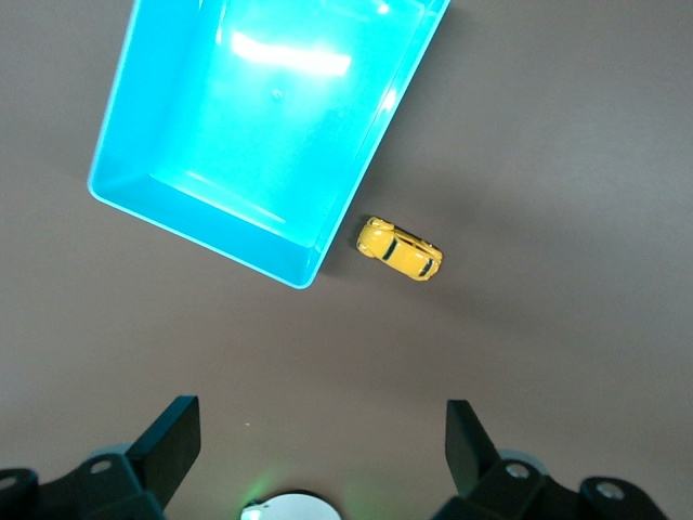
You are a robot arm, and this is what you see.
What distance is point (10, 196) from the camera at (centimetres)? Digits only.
51.6

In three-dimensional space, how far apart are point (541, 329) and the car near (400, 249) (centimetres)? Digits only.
23.6

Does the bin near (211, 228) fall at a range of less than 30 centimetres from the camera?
no

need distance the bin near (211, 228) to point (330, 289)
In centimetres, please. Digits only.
17.0

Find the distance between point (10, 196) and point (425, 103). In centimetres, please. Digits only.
51.7

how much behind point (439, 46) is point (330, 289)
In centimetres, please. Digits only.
10.0

